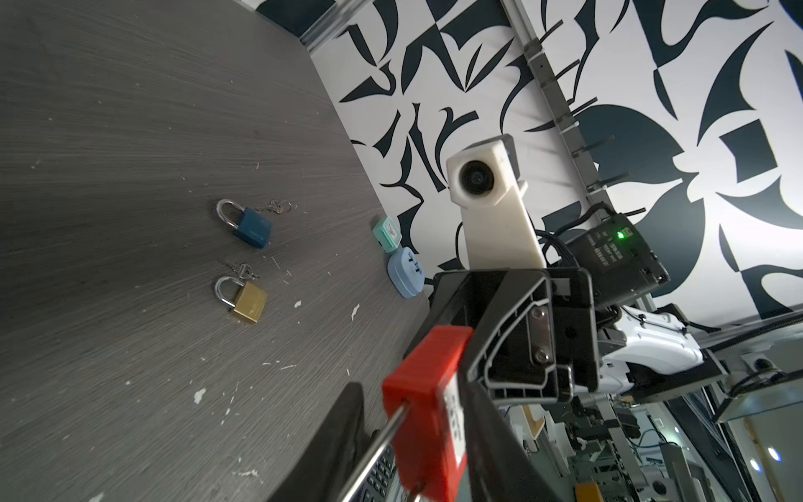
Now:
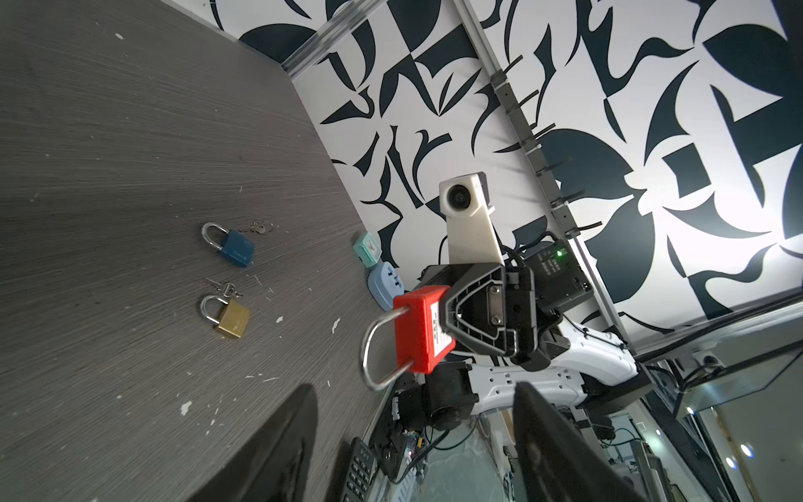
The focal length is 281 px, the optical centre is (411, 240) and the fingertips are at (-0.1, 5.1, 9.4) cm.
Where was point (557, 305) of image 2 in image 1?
[616, 301]
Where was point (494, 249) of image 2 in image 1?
[532, 244]
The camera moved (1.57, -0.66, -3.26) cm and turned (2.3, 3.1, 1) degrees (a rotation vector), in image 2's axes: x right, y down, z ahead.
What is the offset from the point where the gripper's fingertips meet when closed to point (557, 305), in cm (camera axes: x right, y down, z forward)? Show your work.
In image 1: (616, 301)
Lens distortion: small
With the camera's turn undone = (616, 301) rotated by (-2.3, -3.1, -1) degrees = (596, 307)
Disparity in x = 596 - 557 = 39 px
Pixels from centre = 596 - 411 = 185 px
Depth = (focal length * move right - pixels from centre * move ahead) / disparity = (281 * 1.57 - 185 * (-3.26)) / 39 = (441.17 - (-603.1)) / 39 = 1044.27 / 39 = 26.8 cm
Right of the camera ≈ 14.0 cm
Down from the camera ≈ 5.8 cm
Offset = (right, down, depth) - fingertips = (14.0, 5.8, 26.8) - (-0.1, 5.1, 9.4) = (14.1, 0.7, 17.4) cm
Between the fingers? no
